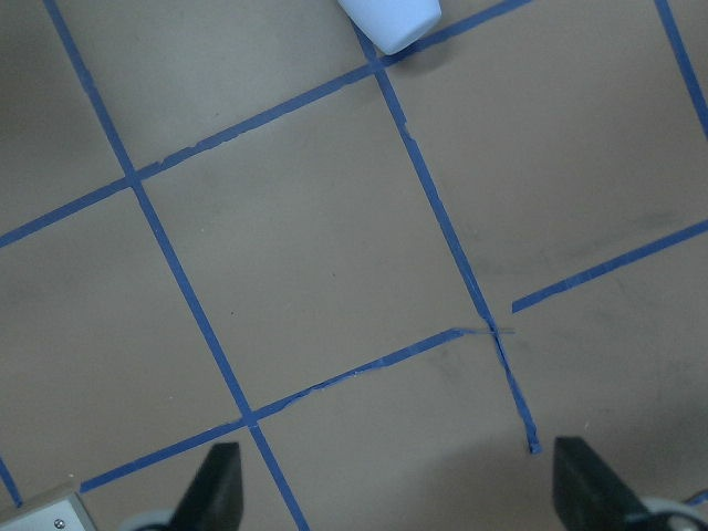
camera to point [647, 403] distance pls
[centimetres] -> Depth: 46.4 centimetres.
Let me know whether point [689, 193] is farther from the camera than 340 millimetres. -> yes
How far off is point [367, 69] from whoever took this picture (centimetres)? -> Around 44.2 centimetres.
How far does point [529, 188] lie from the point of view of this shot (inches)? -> About 17.6 inches from the camera.
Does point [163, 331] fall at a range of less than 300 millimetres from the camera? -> no
